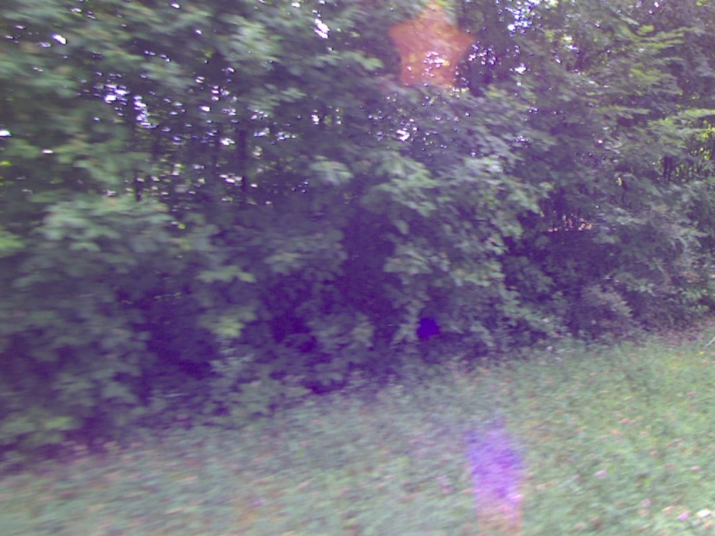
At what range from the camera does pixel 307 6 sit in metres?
4.14

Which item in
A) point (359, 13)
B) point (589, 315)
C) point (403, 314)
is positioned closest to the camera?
point (359, 13)

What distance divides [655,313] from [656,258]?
3.90 ft

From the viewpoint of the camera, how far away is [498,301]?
20.8ft

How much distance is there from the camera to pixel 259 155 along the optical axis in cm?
430

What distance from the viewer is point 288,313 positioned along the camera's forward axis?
6.83 meters

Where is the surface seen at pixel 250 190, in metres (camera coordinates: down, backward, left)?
(-0.50, -5.18, 0.71)

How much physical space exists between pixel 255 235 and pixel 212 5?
4.12ft

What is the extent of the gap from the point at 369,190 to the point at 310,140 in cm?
45

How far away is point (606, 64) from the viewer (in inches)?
259

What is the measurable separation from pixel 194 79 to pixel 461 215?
8.42 ft

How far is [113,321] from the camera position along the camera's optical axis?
19.3 feet

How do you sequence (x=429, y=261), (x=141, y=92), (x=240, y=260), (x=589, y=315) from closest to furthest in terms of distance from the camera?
(x=141, y=92)
(x=240, y=260)
(x=429, y=261)
(x=589, y=315)

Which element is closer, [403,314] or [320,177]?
[320,177]

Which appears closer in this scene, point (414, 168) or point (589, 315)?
point (414, 168)

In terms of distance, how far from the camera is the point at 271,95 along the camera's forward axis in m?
3.87

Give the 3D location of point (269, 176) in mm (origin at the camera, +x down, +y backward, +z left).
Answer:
(-568, -5010, 562)

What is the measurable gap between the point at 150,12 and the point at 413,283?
252 centimetres

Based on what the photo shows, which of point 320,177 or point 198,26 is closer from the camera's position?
point 198,26

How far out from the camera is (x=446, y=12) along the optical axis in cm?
429

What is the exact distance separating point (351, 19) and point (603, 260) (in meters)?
4.53

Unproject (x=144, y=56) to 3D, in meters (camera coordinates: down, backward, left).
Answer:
(-1.07, -4.04, 1.11)

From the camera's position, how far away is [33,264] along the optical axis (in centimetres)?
352
